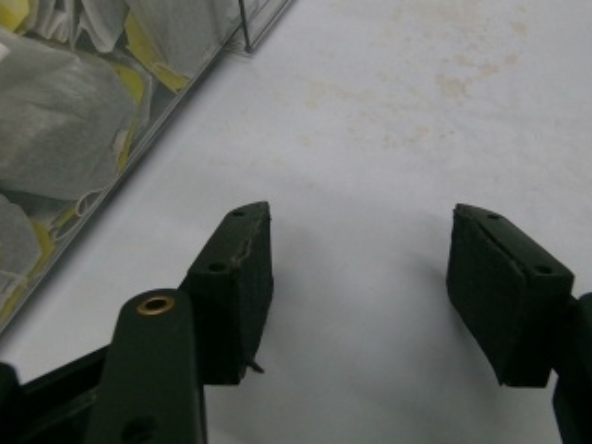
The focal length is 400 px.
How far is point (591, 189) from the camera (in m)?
0.128
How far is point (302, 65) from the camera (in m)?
0.153
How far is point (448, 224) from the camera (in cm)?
10.4
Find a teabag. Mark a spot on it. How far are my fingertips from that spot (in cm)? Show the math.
Where the fingertips would meet: at (360, 245), depth ≈ 11.2 cm
Teabag: at (39, 141), depth ≈ 9.4 cm
Ahead = object depth − fingertip depth = 9.4 − 11.2 = -1.8 cm
Right of the fingertips ≈ -7.7 cm
Down from the fingertips ≈ -2.6 cm
Total distance = √(ahead² + right² + down²) = √((-1.8)² + (-7.7)² + (-2.6)²) = 8.3 cm
